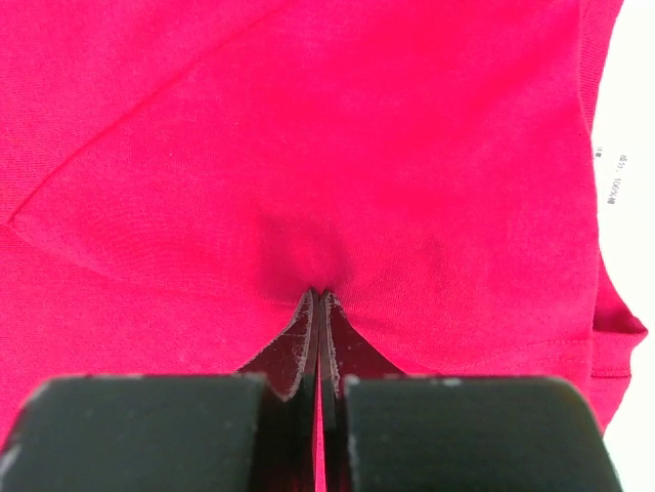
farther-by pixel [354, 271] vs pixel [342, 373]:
7.1 cm.
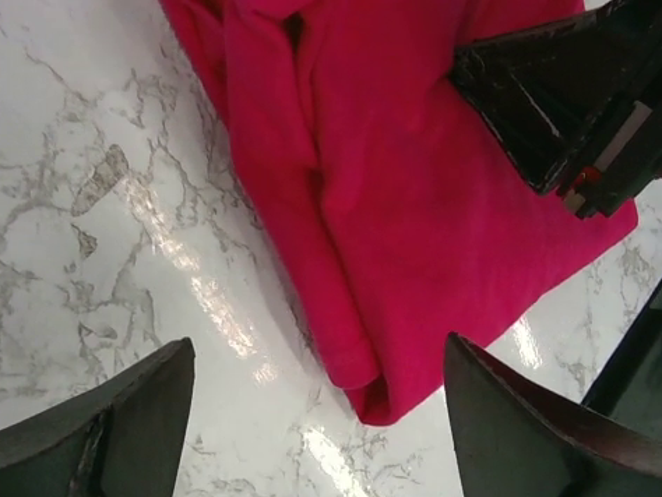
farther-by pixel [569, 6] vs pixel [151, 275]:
8.3 cm.
